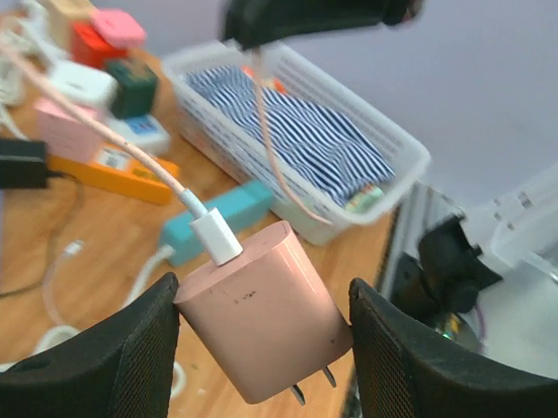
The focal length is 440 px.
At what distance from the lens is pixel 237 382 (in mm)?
128

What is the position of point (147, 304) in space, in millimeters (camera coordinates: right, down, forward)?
(-34, 25, 112)

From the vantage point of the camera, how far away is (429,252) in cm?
49.7

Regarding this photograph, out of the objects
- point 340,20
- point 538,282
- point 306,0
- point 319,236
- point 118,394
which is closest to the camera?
point 118,394

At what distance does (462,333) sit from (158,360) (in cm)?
56.6

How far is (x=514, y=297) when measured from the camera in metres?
0.679

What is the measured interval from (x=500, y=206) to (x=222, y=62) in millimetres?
443

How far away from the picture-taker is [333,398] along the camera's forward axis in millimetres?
452

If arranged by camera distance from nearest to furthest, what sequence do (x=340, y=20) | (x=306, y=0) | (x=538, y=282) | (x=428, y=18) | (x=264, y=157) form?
1. (x=306, y=0)
2. (x=340, y=20)
3. (x=264, y=157)
4. (x=428, y=18)
5. (x=538, y=282)

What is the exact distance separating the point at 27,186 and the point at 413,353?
46.9 cm

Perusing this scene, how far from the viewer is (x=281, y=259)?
122 mm

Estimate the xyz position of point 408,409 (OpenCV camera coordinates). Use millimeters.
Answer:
(24, 37, 79)

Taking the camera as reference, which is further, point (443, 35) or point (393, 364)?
point (443, 35)

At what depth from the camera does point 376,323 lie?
105mm

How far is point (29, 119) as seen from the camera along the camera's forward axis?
55.6cm

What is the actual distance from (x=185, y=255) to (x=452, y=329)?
364mm

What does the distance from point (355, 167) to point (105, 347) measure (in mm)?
593

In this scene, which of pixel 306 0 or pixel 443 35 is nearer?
pixel 306 0

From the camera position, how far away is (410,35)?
26.84 inches

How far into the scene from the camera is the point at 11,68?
0.573 meters

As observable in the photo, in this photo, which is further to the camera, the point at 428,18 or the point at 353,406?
the point at 428,18

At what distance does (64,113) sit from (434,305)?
0.465m

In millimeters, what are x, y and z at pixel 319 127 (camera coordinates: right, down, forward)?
(62, -127, 686)
